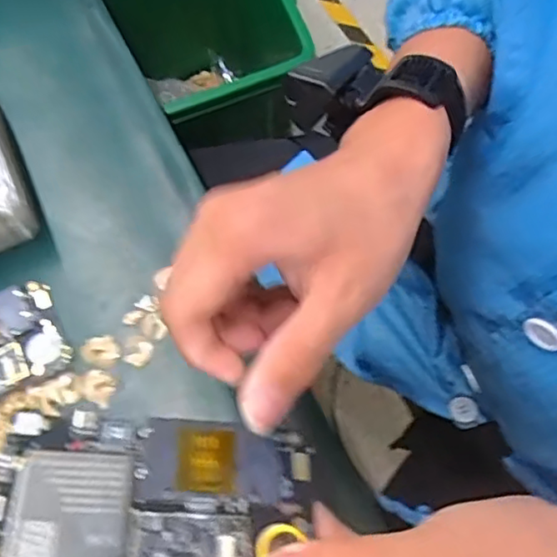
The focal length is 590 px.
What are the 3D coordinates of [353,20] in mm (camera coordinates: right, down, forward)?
(185, -645, 1414)

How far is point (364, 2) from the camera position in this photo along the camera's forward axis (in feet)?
4.693

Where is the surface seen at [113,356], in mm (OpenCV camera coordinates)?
(-105, 47, 379)

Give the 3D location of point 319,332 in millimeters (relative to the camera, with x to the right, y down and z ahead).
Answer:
(16, 20, 248)

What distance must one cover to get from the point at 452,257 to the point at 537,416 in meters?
0.104

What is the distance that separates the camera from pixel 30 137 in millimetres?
429

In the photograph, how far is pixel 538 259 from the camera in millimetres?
303

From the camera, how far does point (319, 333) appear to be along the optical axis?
24.9 centimetres

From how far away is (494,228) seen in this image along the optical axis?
33.8 centimetres

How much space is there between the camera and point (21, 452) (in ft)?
0.769

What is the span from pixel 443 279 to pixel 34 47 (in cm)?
38.0

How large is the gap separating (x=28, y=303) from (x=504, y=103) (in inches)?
12.40

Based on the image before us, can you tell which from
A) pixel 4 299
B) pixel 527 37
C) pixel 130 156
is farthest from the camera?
pixel 130 156

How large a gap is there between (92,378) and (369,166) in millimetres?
217

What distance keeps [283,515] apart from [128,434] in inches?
2.77

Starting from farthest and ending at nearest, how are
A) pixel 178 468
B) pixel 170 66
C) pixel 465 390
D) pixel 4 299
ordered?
pixel 170 66 > pixel 465 390 > pixel 4 299 > pixel 178 468

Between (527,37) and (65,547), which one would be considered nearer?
(65,547)

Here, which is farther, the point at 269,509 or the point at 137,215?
the point at 137,215

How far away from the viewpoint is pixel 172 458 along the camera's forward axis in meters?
0.250

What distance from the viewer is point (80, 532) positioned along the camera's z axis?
0.226 metres

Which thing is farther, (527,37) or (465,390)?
(465,390)

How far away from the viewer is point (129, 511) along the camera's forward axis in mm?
236

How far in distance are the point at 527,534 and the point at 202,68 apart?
0.899m
